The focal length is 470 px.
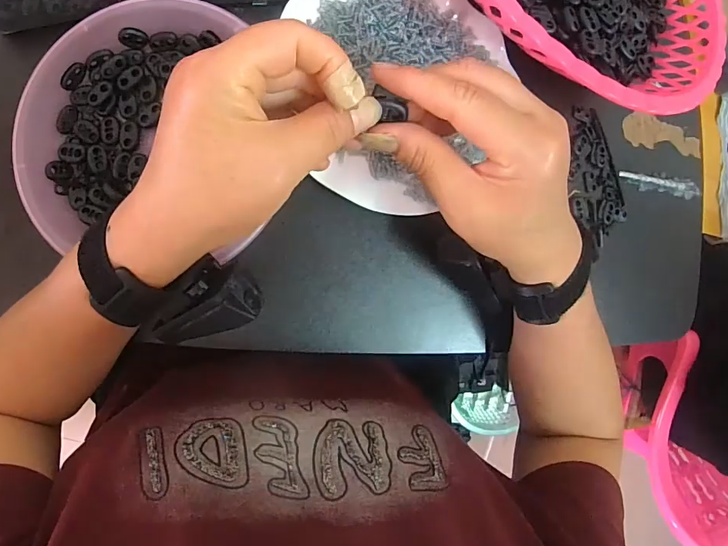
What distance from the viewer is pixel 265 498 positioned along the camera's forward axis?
0.222 m

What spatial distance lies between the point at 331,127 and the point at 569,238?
0.137 metres

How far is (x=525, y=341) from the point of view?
321 mm

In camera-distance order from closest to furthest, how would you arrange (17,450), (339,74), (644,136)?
(339,74), (17,450), (644,136)

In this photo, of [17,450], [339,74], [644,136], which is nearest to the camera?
[339,74]

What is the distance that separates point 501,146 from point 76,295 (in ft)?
0.692

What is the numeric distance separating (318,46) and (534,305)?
18.3cm

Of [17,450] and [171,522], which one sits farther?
[17,450]

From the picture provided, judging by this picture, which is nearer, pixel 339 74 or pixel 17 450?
pixel 339 74

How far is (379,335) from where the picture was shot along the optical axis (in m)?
0.342

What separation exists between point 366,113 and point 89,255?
0.478ft

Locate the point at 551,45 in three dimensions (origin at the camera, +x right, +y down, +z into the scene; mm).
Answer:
(119, -130, 245)

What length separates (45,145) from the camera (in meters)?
0.254

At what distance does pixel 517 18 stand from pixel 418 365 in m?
0.343

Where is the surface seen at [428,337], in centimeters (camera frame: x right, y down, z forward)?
(4.9, 4.8, 34.9)

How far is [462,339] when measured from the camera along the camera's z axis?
355 millimetres

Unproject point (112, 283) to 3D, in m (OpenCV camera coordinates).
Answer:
(-0.114, 0.006, 0.195)

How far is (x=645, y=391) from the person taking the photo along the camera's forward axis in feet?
2.745

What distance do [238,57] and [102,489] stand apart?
21.4 cm

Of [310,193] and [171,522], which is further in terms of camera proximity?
[310,193]

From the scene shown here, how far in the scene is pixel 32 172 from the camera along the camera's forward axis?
249 mm

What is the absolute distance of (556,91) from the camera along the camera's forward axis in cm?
34.9

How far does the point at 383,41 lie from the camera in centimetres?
30.5
